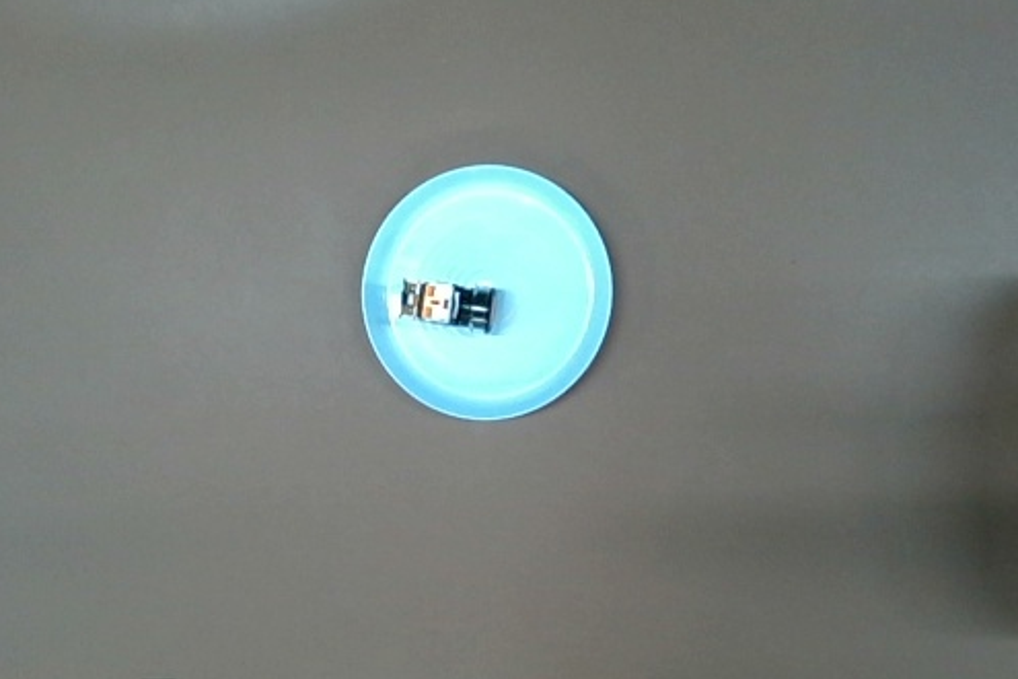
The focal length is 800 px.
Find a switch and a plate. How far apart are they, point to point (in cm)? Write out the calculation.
Switch: pixel (449, 303), depth ≈ 57.7 cm
Plate: pixel (541, 346), depth ≈ 59.3 cm
Offset across the image ≈ 7.4 cm
Depth offset = 59.3 − 57.7 = 1.6 cm
Total distance = √(offset across the image² + depth offset²) = √(7.4² + 1.6²) = 7.6 cm
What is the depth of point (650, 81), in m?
0.568
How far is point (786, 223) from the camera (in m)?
0.564
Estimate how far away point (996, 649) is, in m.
0.571
